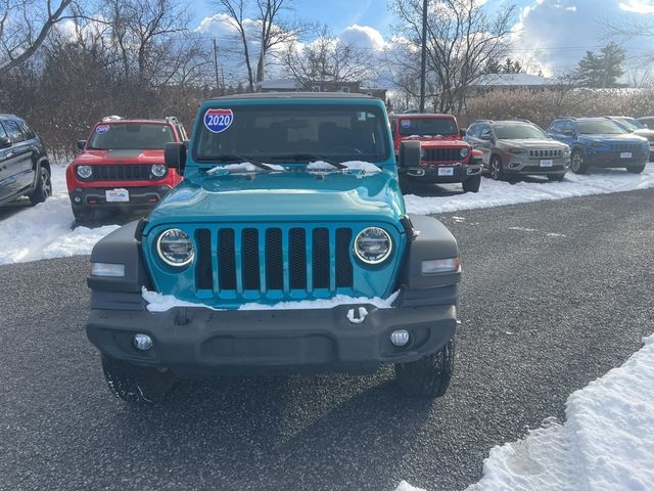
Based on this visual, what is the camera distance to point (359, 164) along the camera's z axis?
3.84m

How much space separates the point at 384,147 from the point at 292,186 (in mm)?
1086

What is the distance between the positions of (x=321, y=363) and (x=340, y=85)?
2846 centimetres

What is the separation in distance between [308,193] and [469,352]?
1.86 metres

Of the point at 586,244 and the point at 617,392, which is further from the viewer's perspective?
the point at 586,244

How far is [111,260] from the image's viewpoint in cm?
271

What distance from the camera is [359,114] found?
159 inches

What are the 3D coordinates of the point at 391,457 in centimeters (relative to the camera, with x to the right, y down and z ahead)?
(34, 110, 269)

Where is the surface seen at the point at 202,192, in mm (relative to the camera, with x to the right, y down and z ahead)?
(-756, -320, 3145)

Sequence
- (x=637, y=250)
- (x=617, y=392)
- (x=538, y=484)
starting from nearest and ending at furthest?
(x=538, y=484), (x=617, y=392), (x=637, y=250)

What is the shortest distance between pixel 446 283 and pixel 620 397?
4.58 feet

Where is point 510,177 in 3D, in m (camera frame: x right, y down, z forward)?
(4.78, -1.77, 13.46)

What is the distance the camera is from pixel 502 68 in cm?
5828

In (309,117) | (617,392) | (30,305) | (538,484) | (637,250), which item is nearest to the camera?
(538,484)

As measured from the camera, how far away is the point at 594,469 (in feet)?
8.06

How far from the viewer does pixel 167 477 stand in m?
2.56

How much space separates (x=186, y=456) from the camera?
2.72 m

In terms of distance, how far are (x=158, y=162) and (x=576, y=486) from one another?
24.2 ft

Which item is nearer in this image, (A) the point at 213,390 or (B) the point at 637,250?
(A) the point at 213,390

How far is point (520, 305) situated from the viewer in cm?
489

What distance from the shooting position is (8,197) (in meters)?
8.62

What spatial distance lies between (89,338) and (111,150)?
274 inches

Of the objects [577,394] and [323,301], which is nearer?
[323,301]
